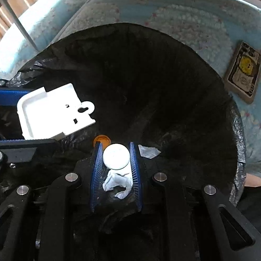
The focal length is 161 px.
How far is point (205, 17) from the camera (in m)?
0.318
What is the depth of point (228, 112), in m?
0.096
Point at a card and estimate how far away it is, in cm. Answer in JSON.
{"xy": [244, 73], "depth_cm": 25.1}
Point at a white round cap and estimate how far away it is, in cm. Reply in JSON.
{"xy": [116, 156], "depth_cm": 11.8}
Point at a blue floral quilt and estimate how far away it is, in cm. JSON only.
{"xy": [185, 16], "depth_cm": 33.1}
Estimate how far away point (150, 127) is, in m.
0.217
